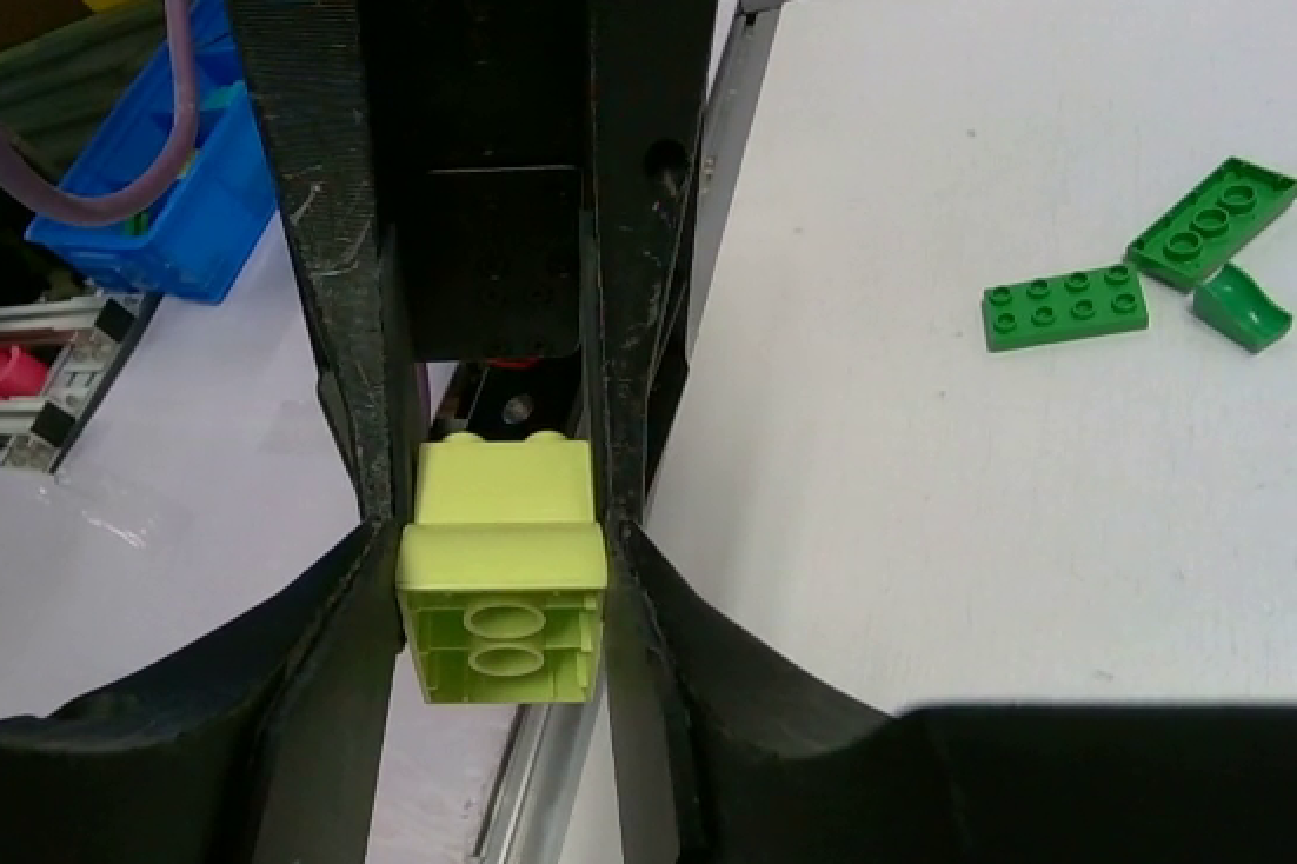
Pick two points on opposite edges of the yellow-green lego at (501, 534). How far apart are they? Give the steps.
Real span ≈ 4.7 cm
Edges: (501, 443), (501, 702)
Span in the image = 702 - 443 = 259 px
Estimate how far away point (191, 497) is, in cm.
66.3
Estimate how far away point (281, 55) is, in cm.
14.8
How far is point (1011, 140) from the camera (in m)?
0.494
